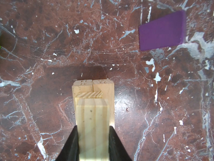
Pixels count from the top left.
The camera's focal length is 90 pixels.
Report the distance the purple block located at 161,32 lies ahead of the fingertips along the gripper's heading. The purple block located at 161,32 is 0.050 m ahead.
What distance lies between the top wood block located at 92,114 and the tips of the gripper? Around 0.028 m, I'd say.
